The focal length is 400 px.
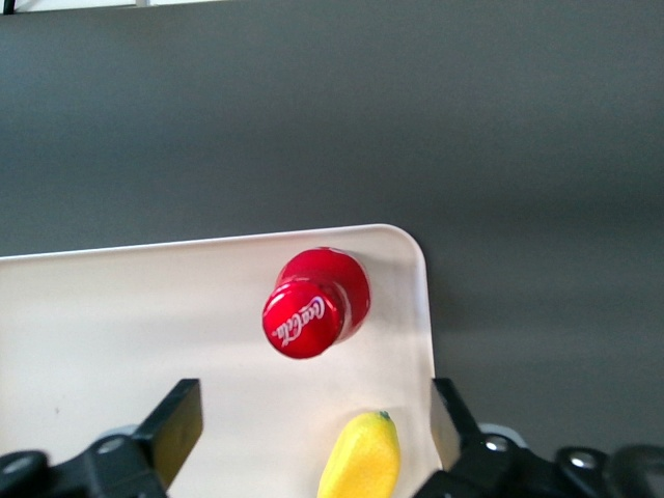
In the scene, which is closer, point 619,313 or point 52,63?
point 619,313

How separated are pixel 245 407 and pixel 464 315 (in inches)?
7.37

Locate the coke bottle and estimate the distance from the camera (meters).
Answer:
[316, 304], 0.136 meters

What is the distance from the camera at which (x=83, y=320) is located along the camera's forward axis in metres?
0.32

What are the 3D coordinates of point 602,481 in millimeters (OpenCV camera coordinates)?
(54, 47, 81)

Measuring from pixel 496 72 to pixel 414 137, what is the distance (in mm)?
84

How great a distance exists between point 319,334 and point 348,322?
0.106 feet

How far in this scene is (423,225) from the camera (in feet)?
1.03

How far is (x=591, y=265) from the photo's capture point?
309 mm

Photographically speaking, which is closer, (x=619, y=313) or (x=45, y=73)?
(x=619, y=313)

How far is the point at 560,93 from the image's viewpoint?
31.4cm

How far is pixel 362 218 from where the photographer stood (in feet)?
1.04

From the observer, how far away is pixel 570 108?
314 mm

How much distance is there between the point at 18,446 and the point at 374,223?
34.2 centimetres

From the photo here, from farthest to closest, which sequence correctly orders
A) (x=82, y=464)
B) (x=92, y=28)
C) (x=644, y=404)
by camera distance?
(x=92, y=28) → (x=644, y=404) → (x=82, y=464)

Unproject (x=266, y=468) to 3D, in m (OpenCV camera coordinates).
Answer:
(-0.056, 0.173, 0.314)

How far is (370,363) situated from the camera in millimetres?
313

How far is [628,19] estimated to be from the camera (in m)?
0.31
